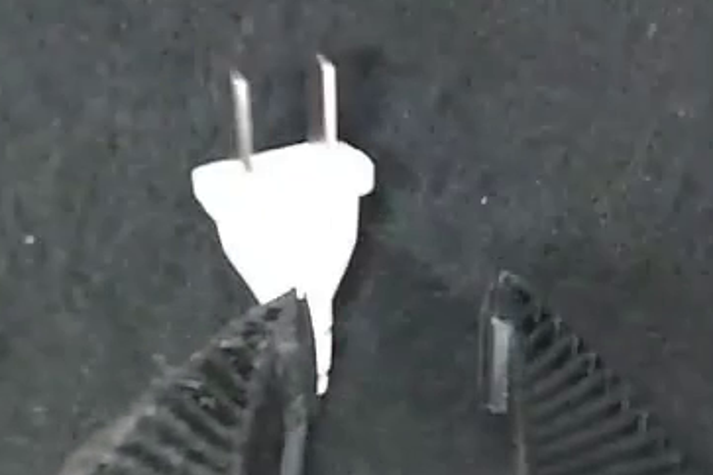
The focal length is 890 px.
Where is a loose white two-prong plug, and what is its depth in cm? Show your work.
Pixel: (283, 211)
Edges: (224, 254), (360, 199)
Apparent span = √((360 − 224)² + (254 − 199)²) = 147 px
Real span ≈ 2.2 cm
Depth = focal length × real span ÷ apparent span = 890 × 2.2 ÷ 147 = 13.3 cm
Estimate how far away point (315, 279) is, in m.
0.135
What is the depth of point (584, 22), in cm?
13.4
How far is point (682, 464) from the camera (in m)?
0.093
